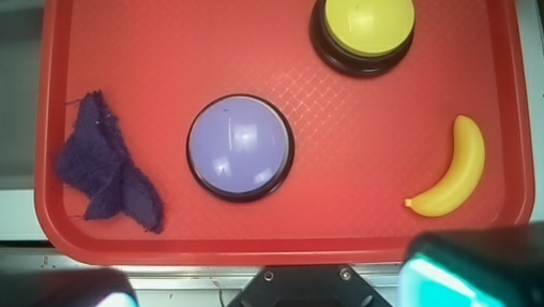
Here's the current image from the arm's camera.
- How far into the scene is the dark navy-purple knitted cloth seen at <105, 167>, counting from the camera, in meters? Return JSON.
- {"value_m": 0.275}
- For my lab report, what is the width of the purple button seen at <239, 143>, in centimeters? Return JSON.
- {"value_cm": 7.7}
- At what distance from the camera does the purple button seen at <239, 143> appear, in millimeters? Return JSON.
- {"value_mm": 261}
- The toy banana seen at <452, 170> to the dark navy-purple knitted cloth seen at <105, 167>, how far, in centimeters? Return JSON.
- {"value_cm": 28.0}
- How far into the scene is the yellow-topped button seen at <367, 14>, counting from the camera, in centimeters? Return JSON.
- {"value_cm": 26.8}
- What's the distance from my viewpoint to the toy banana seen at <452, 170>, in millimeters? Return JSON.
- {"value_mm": 288}
